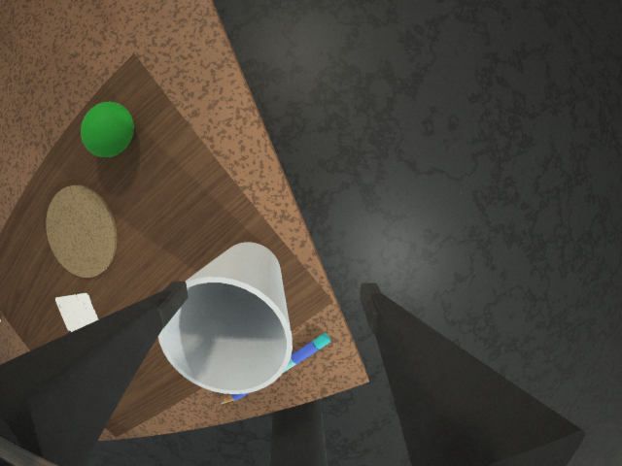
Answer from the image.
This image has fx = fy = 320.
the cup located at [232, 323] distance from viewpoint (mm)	234
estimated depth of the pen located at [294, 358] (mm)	281
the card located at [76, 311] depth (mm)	273
